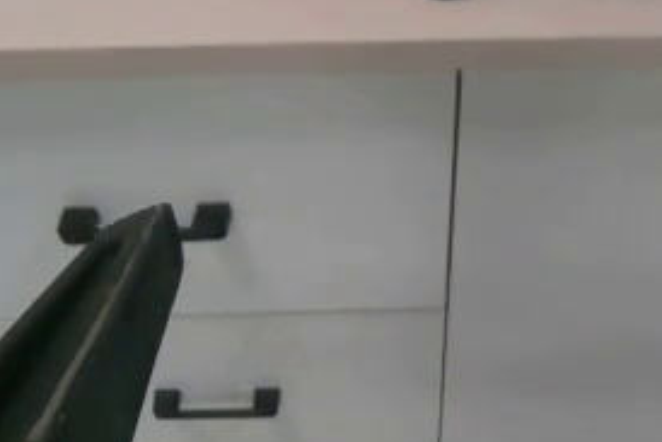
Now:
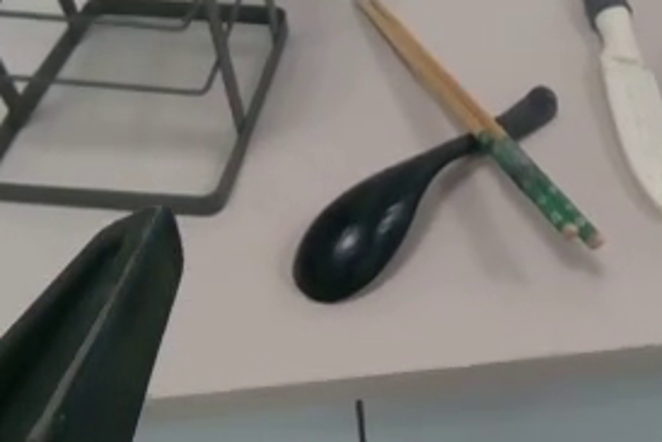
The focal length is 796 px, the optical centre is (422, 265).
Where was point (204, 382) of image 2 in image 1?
[337, 36]
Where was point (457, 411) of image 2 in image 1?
[536, 115]
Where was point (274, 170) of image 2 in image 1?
out of view
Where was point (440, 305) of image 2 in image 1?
[531, 4]
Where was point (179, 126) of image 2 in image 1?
out of view
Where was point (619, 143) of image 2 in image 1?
out of view
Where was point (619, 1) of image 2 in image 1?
out of view
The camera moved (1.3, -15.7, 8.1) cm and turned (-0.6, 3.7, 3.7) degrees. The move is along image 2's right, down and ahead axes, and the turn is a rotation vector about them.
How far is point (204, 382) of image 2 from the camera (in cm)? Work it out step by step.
Same point in image 1: (337, 36)
Lens distortion: small
Corrected for the turn = (337, 36) rotated by (0.6, -3.7, -3.7) degrees = (269, 32)
Shift in y = 32 - 382 = -350 px
Pixels from centre = 32 - 265 = -233 px
Depth = (focal length × move down - pixels from centre × move ahead) / shift = (796 × (-15.7) - (-233) × 8.1) / (-350) = (-12497.2 - (-1887.3)) / (-350) = -10609.9 / (-350) = 30.3 cm
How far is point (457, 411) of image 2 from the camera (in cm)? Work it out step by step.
Same point in image 1: (536, 115)
Lens distortion: small
Corrected for the turn = (536, 115) rotated by (0.6, -3.7, -3.7) degrees = (474, 102)
Shift in y = 102 - 411 = -309 px
Pixels from centre = 102 - 265 = -163 px
Depth = (focal length × move down - pixels from centre × move ahead) / shift = (796 × (-15.7) - (-163) × 8.1) / (-309) = (-12497.2 - (-1320.3)) / (-309) = -11176.9 / (-309) = 36.2 cm
